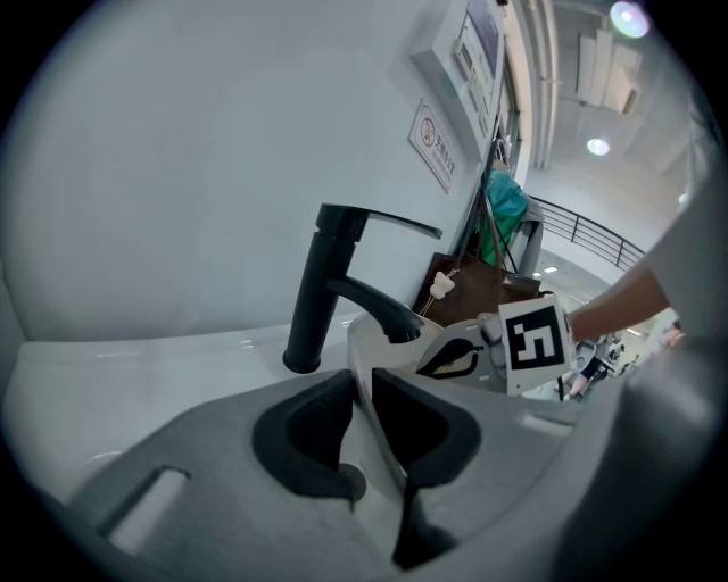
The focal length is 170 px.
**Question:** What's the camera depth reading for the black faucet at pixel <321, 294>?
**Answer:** 5.6 in.

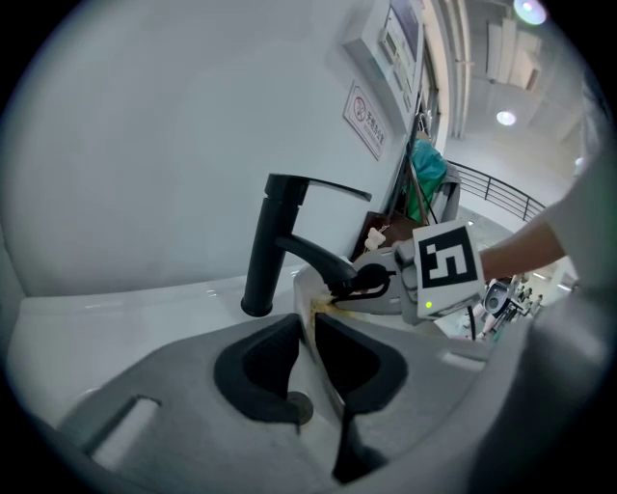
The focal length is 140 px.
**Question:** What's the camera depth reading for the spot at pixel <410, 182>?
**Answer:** 19.3 in.

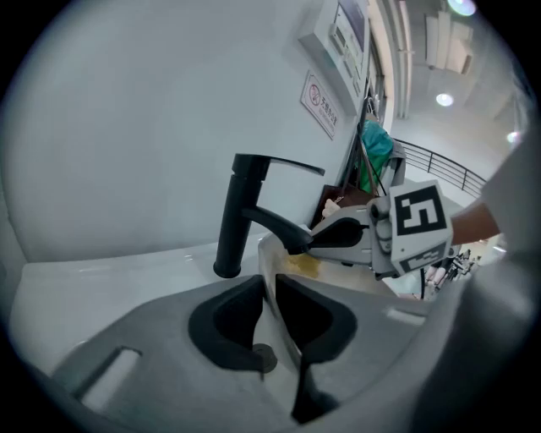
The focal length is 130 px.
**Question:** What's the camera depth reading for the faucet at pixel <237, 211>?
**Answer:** 5.6 in.

